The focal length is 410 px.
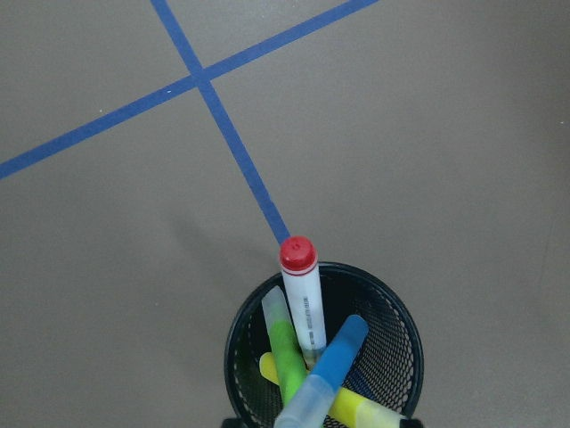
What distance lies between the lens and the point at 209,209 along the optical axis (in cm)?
28.7

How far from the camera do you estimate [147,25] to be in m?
0.30

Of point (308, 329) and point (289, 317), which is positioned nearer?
point (308, 329)

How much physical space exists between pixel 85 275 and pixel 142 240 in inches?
1.72

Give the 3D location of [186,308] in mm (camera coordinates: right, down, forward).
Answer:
(-67, 65, 278)

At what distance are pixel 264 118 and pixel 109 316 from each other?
0.17 meters

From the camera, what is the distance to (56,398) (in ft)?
0.87

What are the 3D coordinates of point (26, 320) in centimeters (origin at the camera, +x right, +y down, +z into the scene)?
(-17.2, 7.2, 27.2)

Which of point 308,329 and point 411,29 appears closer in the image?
point 308,329

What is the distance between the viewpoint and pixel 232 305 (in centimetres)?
27.9

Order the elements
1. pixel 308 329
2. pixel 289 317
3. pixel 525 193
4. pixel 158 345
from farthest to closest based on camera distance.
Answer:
1. pixel 525 193
2. pixel 158 345
3. pixel 289 317
4. pixel 308 329

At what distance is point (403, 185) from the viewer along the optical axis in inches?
11.66

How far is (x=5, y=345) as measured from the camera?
0.27 meters

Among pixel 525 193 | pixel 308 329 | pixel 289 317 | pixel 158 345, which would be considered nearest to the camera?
pixel 308 329

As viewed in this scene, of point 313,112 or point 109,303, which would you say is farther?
point 313,112

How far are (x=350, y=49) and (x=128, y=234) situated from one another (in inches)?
8.26

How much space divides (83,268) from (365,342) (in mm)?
194

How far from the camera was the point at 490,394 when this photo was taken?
0.918ft

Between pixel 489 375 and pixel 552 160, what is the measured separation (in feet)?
0.53

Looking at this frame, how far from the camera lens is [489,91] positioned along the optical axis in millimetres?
309

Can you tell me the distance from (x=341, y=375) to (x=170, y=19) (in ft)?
0.89

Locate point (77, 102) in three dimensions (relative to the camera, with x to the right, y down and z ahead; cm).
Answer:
(-14.9, -7.8, 29.3)

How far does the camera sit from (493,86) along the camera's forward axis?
0.31 meters
